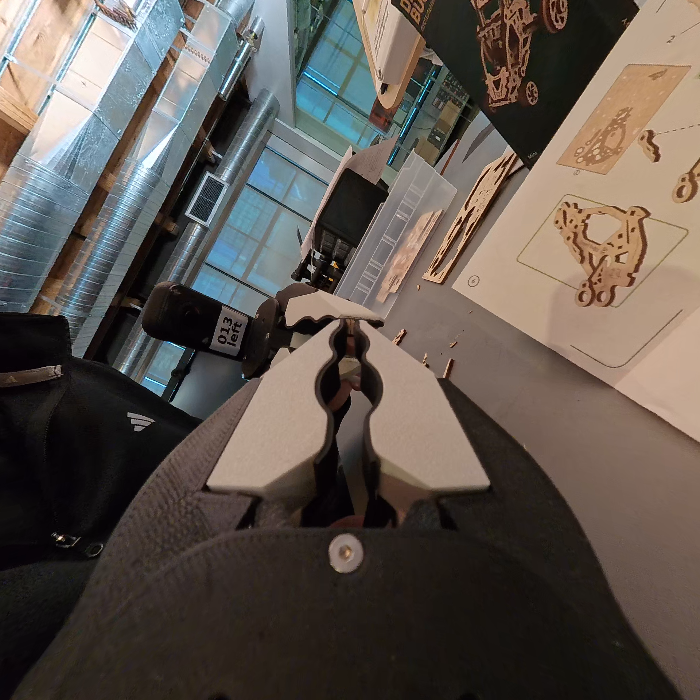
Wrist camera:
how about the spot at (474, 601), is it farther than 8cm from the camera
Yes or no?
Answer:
no
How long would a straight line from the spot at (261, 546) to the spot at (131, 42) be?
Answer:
346.0cm
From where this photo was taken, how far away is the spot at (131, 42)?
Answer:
213.5cm
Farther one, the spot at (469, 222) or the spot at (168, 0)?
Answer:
the spot at (168, 0)
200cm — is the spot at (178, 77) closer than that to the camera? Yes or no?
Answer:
no
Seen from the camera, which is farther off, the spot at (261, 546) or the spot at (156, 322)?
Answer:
the spot at (156, 322)
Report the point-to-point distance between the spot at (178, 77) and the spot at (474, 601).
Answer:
423.3cm
